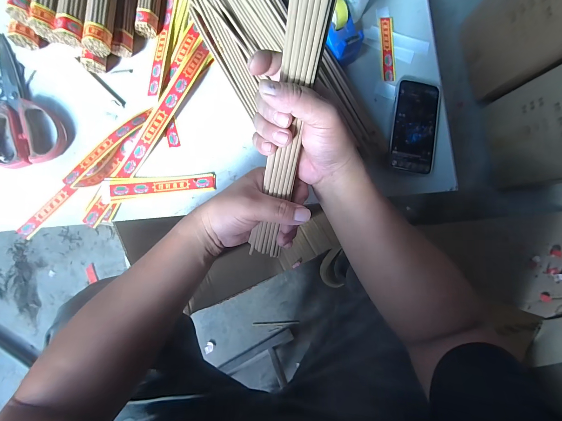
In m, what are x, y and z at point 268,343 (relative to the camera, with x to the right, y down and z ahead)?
(-0.039, 0.414, 0.789)

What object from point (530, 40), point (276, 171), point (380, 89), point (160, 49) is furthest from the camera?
point (530, 40)

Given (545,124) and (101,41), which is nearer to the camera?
(101,41)

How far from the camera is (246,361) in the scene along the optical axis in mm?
759

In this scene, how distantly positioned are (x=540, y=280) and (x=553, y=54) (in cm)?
71.3

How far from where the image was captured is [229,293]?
0.547 m

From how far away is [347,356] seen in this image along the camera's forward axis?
0.393 m

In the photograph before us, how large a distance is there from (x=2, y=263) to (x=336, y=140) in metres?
1.008

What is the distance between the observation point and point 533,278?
886 mm

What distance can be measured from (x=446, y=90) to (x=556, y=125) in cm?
33.2

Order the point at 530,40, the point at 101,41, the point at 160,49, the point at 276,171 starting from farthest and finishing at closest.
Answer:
the point at 530,40
the point at 160,49
the point at 101,41
the point at 276,171

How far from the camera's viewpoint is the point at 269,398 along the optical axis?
436mm

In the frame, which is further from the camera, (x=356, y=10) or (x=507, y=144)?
(x=507, y=144)

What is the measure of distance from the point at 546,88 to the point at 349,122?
2.517ft

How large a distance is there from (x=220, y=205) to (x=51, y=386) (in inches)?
8.58

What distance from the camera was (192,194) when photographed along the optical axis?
389 mm

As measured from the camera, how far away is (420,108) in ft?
1.399

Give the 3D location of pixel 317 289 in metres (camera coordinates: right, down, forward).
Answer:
(0.123, 0.262, 0.843)

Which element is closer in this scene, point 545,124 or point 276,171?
point 276,171

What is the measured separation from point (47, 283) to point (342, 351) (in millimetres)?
856

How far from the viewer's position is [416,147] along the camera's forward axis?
1.388 ft

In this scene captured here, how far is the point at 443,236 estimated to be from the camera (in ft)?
2.782

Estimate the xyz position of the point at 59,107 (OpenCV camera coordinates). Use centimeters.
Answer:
(-32.8, -15.3, 37.6)
